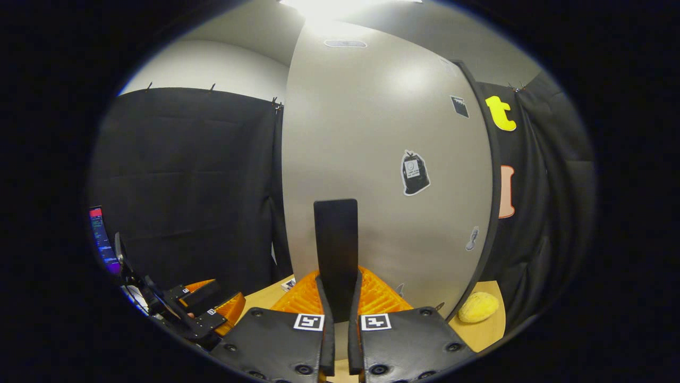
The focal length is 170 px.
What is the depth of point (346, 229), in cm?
10.9
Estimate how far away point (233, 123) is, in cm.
94.0
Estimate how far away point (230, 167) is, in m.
1.14
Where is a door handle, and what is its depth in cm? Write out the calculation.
Pixel: (336, 250)
Edges: (318, 261), (358, 260)
Span in pixels = √((358 − 318)² + (261 − 260)²) = 40 px
Actual span ≈ 2.7 cm
Distance = focal length × actual span / span in pixels = 170 × 2.7 / 40 = 11.5 cm
